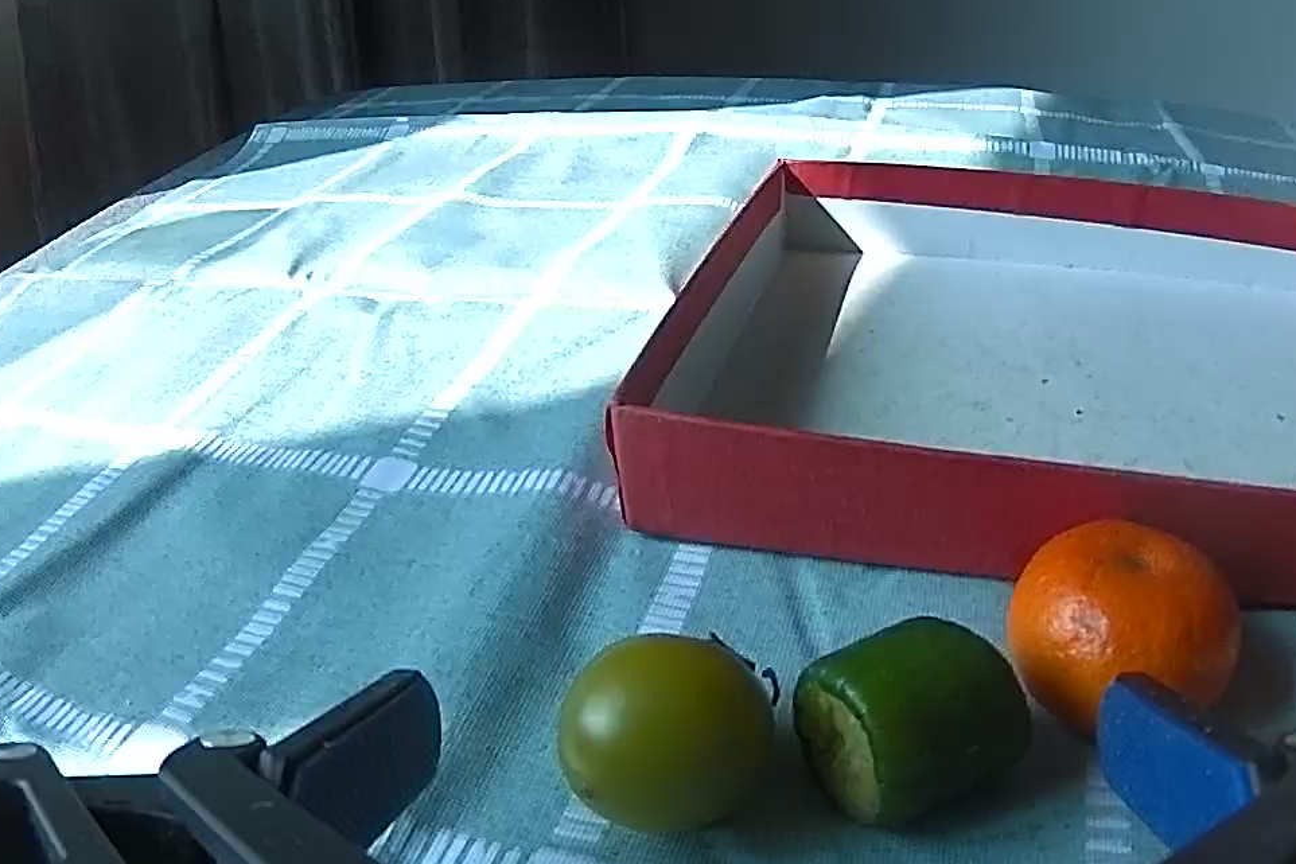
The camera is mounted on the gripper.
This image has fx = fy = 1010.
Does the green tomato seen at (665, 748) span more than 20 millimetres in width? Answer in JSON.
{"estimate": true}

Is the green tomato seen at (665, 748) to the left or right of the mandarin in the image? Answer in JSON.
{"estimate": "left"}

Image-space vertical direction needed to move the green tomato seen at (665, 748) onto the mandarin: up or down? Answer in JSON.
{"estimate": "up"}

